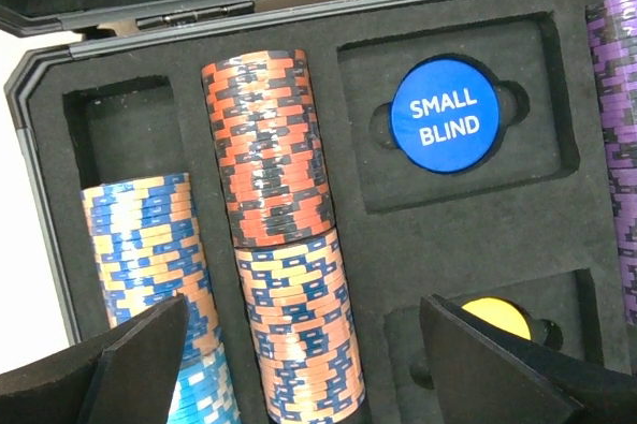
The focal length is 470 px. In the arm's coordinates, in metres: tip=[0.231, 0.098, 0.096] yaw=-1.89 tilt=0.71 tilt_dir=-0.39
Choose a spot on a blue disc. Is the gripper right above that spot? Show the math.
Blue disc: at (444, 117)
Spot straight below the gripper: (301, 291)
Error right in the image ≈ 0.063 m
Error up in the image ≈ 0.066 m
Image right, in the arm's axes = (cos(yaw), sin(yaw)) = (cos(-1.89), sin(-1.89)) = (-0.314, -0.949)
Image up, in the arm's axes = (-sin(yaw), cos(yaw)) = (0.949, -0.314)
Move = error right × image right + error up × image up = 0.063 × (-0.314, -0.949) + 0.066 × (0.949, -0.314) = (0.043, -0.081) m
New position = tip + move = (0.231, 0.098) + (0.043, -0.081) = (0.274, 0.017) m
Length of the move = √(0.043² + (-0.081)²) = 0.092 m
Lined up (within 0.02 m)? 0.092 ≥ 0.02, so no
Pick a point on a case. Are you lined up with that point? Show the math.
Case: at (497, 230)
Spot straight below the gripper: (301, 291)
Error right in the image ≈ 0.080 m
Error up in the image ≈ 0.019 m
Image right, in the arm's axes = (cos(yaw), sin(yaw)) = (cos(-1.89), sin(-1.89)) = (-0.314, -0.949)
Image up, in the arm's axes = (-sin(yaw), cos(yaw)) = (0.949, -0.314)
Move = error right × image right + error up × image up = 0.080 × (-0.314, -0.949) + 0.019 × (0.949, -0.314) = (-0.007, -0.082) m
New position = tip + move = (0.231, 0.098) + (-0.007, -0.082) = (0.224, 0.016) m
Length of the move = √((-0.007)² + (-0.082)²) = 0.082 m
Lined up (within 0.02 m)? 0.082 ≥ 0.02, so no
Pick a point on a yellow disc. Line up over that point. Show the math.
Yellow disc: at (491, 308)
Spot straight below the gripper: (301, 291)
Error right in the image ≈ 0.087 m
Error up in the image ≈ -0.019 m
Image right, in the arm's axes = (cos(yaw), sin(yaw)) = (cos(-1.89), sin(-1.89)) = (-0.314, -0.949)
Image up, in the arm's axes = (-sin(yaw), cos(yaw)) = (0.949, -0.314)
Move = error right × image right + error up × image up = 0.087 × (-0.314, -0.949) + (-0.019) × (0.949, -0.314) = (-0.045, -0.077) m
New position = tip + move = (0.231, 0.098) + (-0.045, -0.077) = (0.186, 0.021) m
Length of the move = √((-0.045)² + (-0.077)²) = 0.089 m
Lined up to begin with (within 0.02 m)? 0.089 ≥ 0.02, so no
